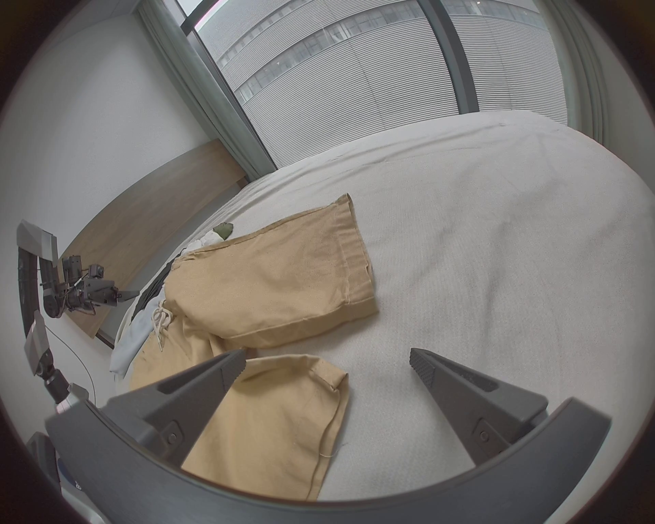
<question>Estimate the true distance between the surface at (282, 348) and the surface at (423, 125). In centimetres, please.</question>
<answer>89.6</answer>
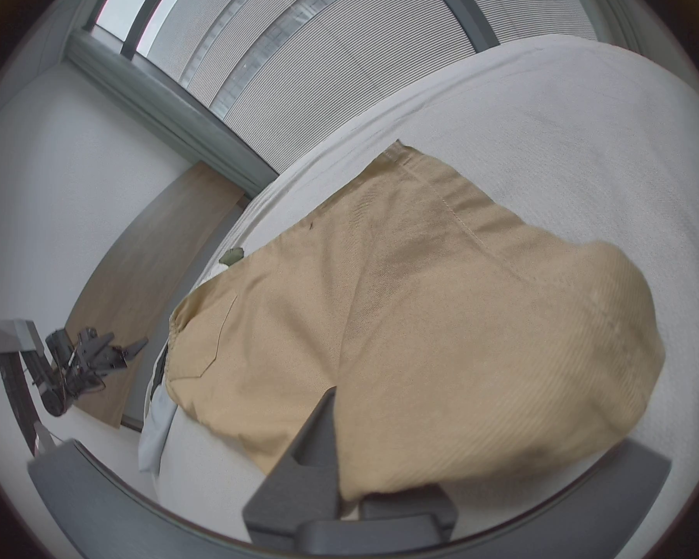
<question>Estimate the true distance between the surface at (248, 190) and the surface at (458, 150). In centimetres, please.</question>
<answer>139.5</answer>
